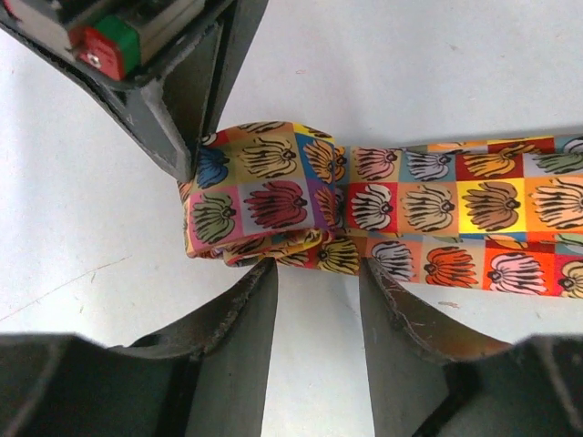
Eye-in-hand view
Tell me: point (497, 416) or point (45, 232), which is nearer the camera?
Point (497, 416) is closest.

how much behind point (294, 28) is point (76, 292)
Around 38 mm deeper.

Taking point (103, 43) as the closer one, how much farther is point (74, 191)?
I'd say 190 mm.

